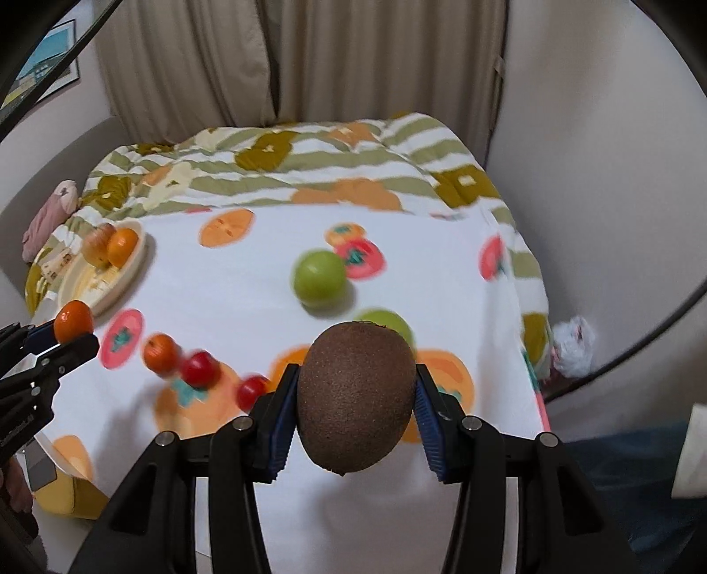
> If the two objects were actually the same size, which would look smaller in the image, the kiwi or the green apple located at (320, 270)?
the green apple
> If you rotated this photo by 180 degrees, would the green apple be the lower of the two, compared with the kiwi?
yes
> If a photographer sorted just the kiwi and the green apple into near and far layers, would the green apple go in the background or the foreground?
the background
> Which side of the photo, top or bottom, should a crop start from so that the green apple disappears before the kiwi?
top
